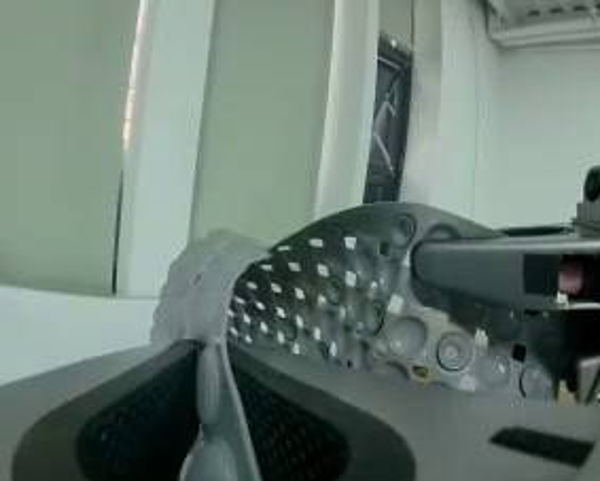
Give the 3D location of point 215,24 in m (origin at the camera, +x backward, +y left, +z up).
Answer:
(-1.074, 0.300, 0.874)

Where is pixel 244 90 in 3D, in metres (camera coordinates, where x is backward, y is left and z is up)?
(-1.253, 0.212, 0.642)

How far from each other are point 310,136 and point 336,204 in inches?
14.44

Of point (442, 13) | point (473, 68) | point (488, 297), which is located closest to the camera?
point (488, 297)

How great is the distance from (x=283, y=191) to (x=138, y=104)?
0.818 meters

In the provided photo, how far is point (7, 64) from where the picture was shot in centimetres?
62.0

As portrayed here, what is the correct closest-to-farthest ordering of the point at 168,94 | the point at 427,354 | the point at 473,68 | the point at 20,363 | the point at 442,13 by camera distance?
1. the point at 427,354
2. the point at 20,363
3. the point at 168,94
4. the point at 442,13
5. the point at 473,68

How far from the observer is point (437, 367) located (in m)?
0.181

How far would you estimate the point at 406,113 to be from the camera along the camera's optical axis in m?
2.233

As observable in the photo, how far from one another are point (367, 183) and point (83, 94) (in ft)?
5.941

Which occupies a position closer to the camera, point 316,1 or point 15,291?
point 15,291

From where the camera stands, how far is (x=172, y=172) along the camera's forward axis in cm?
99.8

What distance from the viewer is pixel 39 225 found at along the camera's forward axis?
849 millimetres

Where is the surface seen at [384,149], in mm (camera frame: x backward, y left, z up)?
(-2293, -626, 635)

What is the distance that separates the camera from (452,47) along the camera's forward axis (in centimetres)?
207.9

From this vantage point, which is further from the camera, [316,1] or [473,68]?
[473,68]

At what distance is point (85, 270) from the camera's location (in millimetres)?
1013

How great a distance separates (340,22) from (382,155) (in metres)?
1.007

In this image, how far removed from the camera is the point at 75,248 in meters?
0.964

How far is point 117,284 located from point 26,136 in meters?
0.661

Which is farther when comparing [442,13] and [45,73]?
[442,13]

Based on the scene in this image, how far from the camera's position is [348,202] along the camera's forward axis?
1619 millimetres

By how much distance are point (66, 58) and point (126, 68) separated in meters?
0.217
